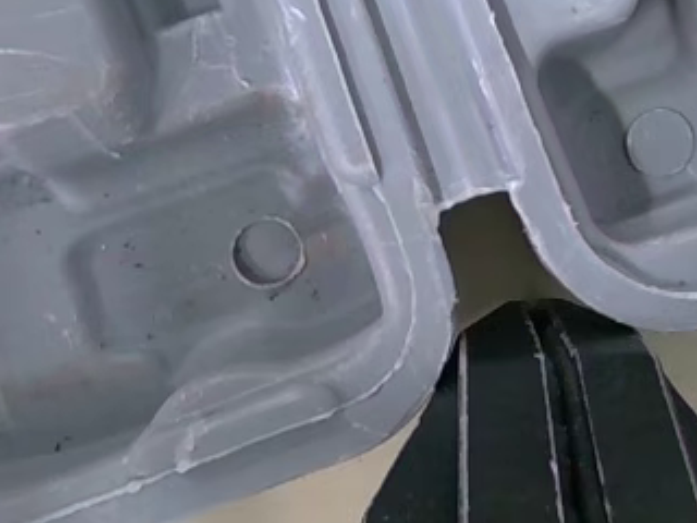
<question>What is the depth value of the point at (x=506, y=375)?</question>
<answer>8 cm</answer>
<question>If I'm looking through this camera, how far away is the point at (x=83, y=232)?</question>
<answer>10 cm</answer>
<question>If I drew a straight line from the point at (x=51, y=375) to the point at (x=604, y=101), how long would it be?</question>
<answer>7 cm</answer>
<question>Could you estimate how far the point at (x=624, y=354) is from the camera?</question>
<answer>8 cm</answer>
